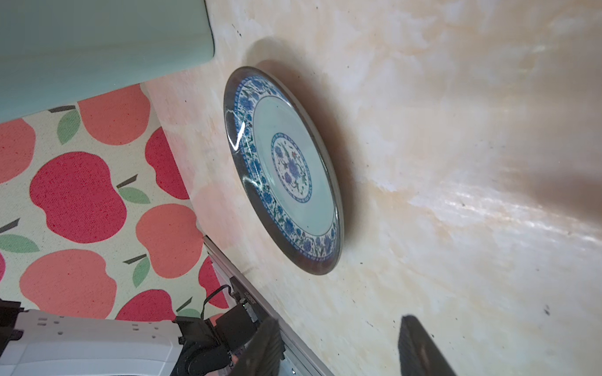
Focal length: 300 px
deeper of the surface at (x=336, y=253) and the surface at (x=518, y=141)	the surface at (x=336, y=253)
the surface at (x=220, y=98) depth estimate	308 mm
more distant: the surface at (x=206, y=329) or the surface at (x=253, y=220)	the surface at (x=206, y=329)
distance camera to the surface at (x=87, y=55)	218 mm
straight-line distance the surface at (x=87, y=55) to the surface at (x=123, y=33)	27 mm
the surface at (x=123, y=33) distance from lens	224 mm
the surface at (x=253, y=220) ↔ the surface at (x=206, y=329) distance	263 mm
